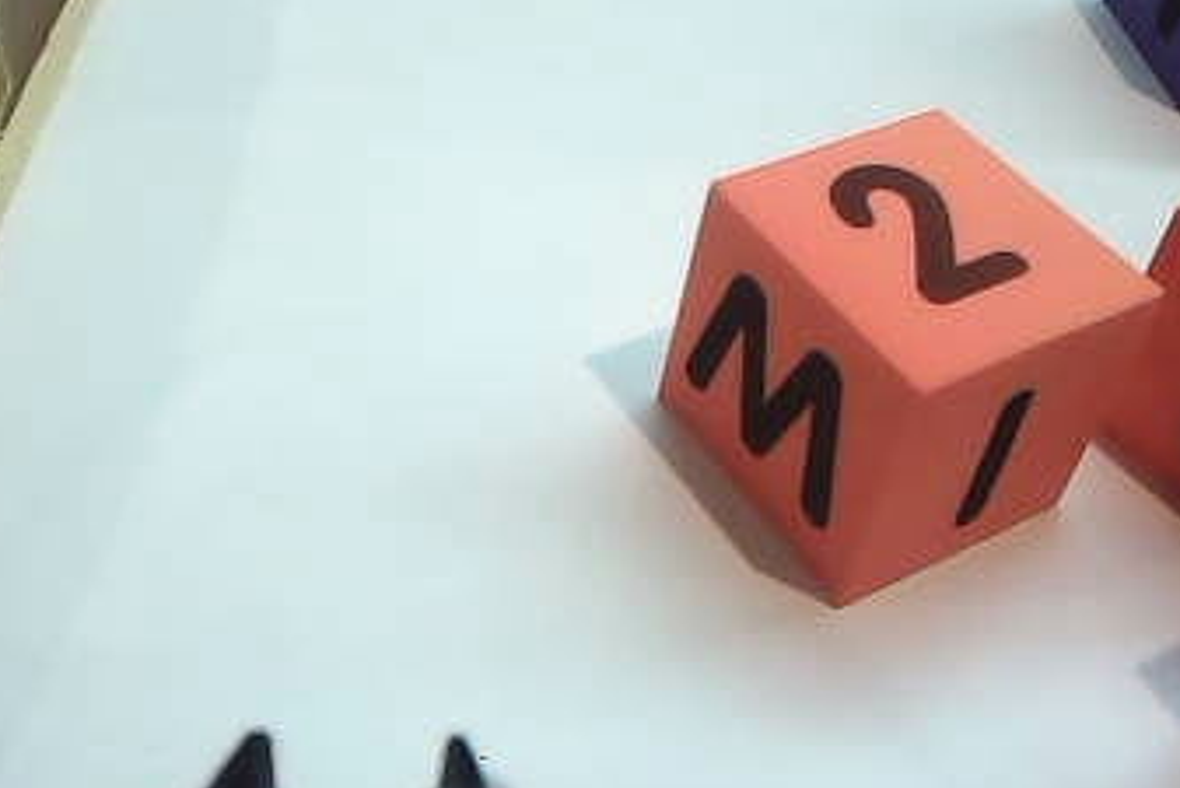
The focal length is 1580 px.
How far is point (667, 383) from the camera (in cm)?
28.1
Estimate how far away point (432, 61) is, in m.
0.358
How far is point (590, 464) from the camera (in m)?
0.270
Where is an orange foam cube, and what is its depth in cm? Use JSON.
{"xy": [905, 313], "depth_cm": 23.3}
